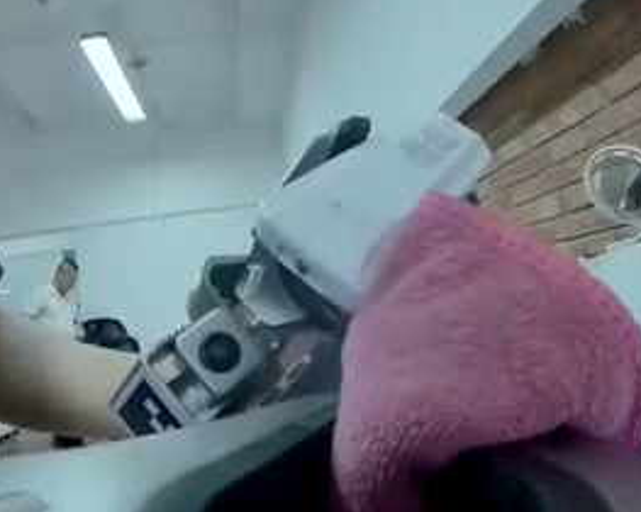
Check whether the distance from the camera to the surface at <315, 25> exceeds 5000 mm. True or false?
Answer:
False.
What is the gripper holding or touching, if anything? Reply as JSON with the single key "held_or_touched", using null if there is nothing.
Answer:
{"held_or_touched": "pink cloth"}
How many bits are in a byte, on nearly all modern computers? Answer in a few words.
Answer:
Eight bits
camera to the cloth at pixel <493, 332> distance pls
Answer in a sentence.
Answer:
The camera sees the cloth at pixel <493, 332> at a depth of 81 mm.
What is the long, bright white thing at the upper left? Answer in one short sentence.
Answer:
It is a ceiling light.
Which is farther away in this picture, the surface at <474, 374> or the surface at <266, 381>? Answer in a sentence.
Answer:
Between the surface at <266, 381> and the surface at <474, 374>, the one that lies farther from the camera is the surface at <266, 381>.
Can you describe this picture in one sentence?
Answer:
A tilted, wide-angle view of a pale-walled room shows a fluffy pink cloth up close beside some white and grey equipment, with a person in the background and a ceiling light overhead.
What depth would a depth sensor at the camera report for the surface at <544, 225>? Answer in a sentence.
Answer:
In camera coordinates, the surface at <544, 225> has a depth of 784 mm.
